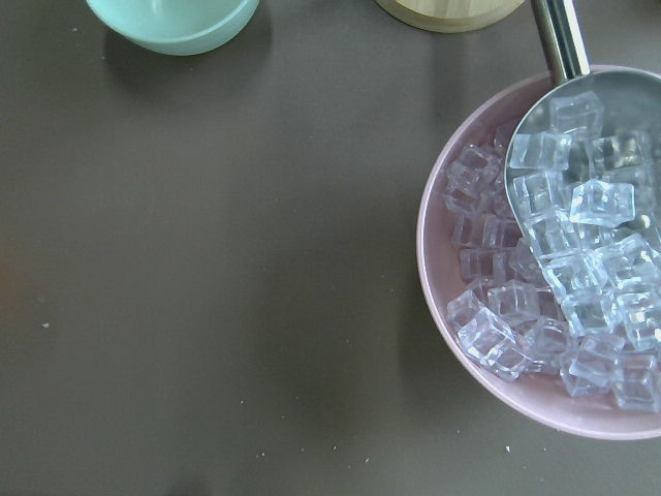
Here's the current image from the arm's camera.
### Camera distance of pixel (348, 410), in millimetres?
342 millimeters

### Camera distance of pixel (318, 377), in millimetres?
346 millimeters

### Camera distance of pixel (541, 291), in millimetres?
288 millimeters

